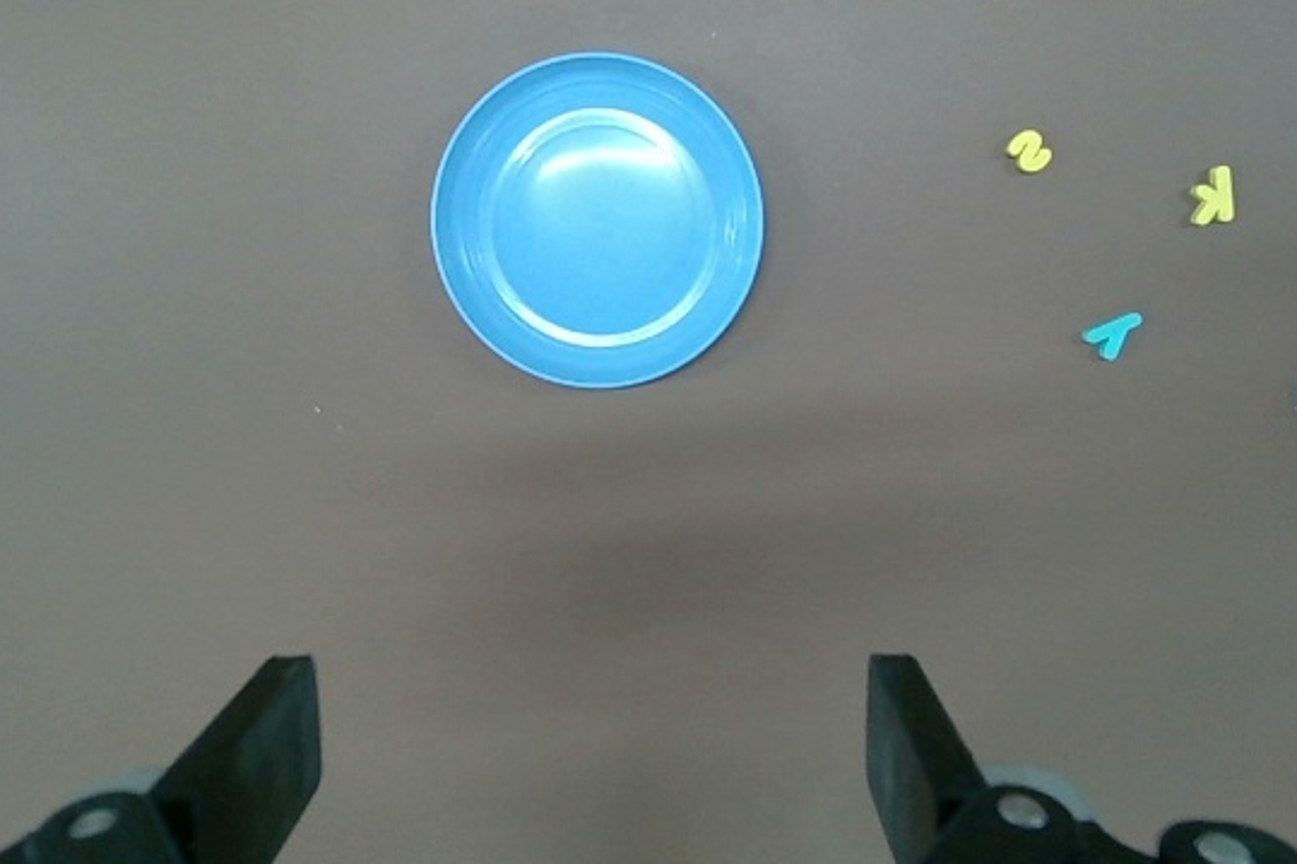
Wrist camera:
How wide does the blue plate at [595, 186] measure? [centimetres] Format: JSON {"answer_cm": 19.6}
